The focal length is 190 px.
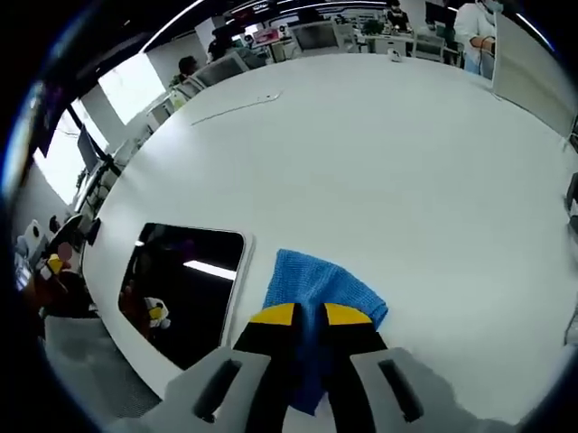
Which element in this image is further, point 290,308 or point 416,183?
point 416,183

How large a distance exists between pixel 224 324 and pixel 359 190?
0.592 feet

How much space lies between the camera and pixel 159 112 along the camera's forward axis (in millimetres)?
3196

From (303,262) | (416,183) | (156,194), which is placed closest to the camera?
(303,262)

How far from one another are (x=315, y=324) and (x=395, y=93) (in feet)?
1.41

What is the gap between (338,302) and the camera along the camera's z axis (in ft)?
0.36

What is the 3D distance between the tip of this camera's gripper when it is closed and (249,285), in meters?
0.06

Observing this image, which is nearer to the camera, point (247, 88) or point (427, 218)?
point (427, 218)

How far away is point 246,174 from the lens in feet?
0.79

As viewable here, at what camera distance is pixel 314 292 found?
0.11 metres

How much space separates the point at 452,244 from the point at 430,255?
0.093 ft

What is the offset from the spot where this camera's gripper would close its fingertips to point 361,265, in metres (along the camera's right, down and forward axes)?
(0.040, -0.019, 0.017)

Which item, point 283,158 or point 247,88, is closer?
point 283,158

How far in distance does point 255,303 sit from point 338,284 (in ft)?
0.25

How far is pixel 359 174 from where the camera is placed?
195 millimetres

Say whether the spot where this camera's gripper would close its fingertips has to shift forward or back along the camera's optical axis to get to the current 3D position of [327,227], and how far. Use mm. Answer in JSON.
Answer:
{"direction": "forward", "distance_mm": 43}

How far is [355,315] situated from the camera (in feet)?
0.29

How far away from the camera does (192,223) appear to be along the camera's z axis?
218 millimetres

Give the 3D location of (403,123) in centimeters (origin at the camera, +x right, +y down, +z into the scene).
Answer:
(16.1, -15.0, 23.3)

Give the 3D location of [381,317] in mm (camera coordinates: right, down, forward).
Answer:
(53, 62, 102)

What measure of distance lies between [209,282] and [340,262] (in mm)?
124

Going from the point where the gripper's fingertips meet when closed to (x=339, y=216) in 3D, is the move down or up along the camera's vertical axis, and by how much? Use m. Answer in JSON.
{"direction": "up", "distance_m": 0.059}

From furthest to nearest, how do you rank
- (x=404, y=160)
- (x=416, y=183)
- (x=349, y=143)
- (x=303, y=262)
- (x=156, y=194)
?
1. (x=156, y=194)
2. (x=349, y=143)
3. (x=404, y=160)
4. (x=416, y=183)
5. (x=303, y=262)

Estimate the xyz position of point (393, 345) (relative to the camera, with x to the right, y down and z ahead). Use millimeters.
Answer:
(69, 91, 104)

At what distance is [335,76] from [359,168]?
0.40 metres

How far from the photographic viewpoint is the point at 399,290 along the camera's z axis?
12.6 centimetres

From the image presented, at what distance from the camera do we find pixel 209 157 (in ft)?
0.98
